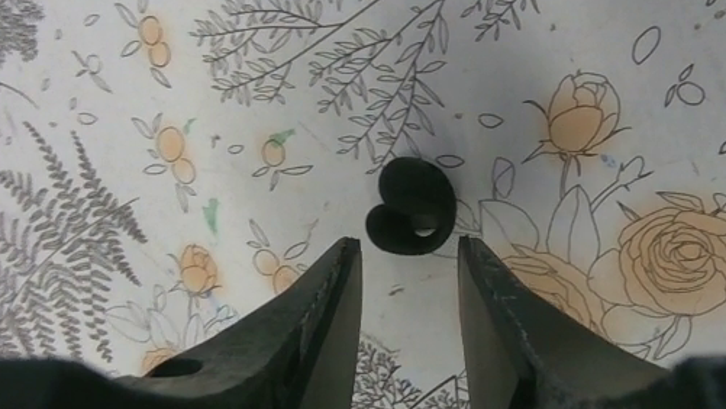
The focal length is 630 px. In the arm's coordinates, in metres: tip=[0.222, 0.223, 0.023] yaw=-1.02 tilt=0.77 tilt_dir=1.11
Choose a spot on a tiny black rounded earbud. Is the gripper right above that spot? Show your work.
Tiny black rounded earbud: pixel (409, 224)
Spot straight below the gripper: (439, 233)
Gap right in the image ~ -0.008 m
Gap up in the image ~ 0.002 m
Image right, in the arm's axes = (cos(yaw), sin(yaw)) = (cos(-1.02), sin(-1.02)) = (0.523, -0.852)
Image up, in the arm's axes = (-sin(yaw), cos(yaw)) = (0.852, 0.523)
Move = gap right * image right + gap up * image up = -0.008 * (0.523, -0.852) + 0.002 * (0.852, 0.523) = (-0.002, 0.008) m
New position = tip + move = (0.222, 0.223) + (-0.002, 0.008) = (0.220, 0.231) m
Length of the move = sqrt((-0.002)**2 + 0.008**2) = 0.008 m
Lined up (within 0.02 m)? 0.008 < 0.02, so yes
